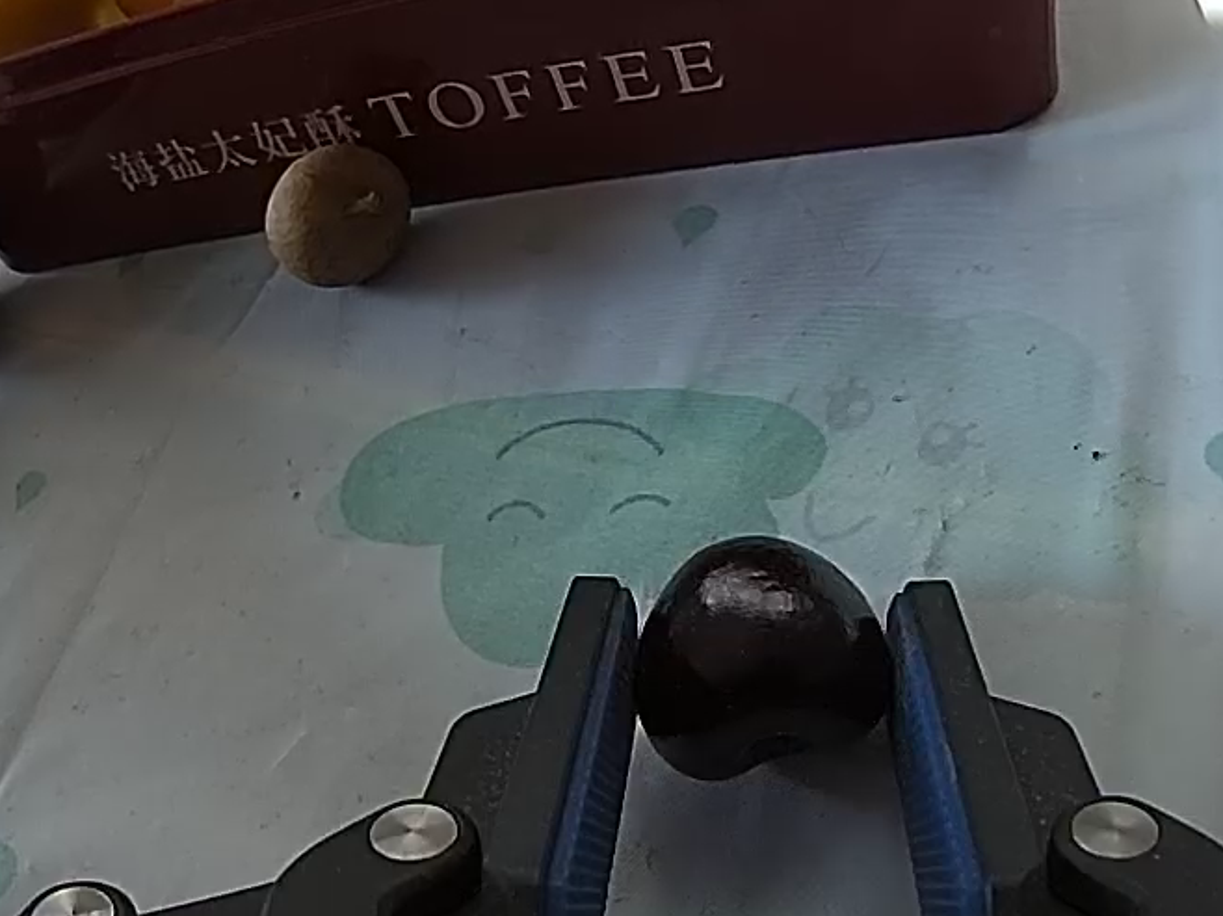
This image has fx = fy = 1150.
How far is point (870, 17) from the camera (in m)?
0.171
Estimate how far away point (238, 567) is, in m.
0.156
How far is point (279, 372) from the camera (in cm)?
18.1
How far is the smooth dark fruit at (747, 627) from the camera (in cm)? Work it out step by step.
True size ≈ 2.3 cm
Endpoints: (723, 542), (783, 755)
Apparent size = √((783 - 723)² + (755 - 542)²) = 221 px
Distance from the camera = focal length · true size / apparent size = 1150 · 2.3 / 221 = 12.0 cm
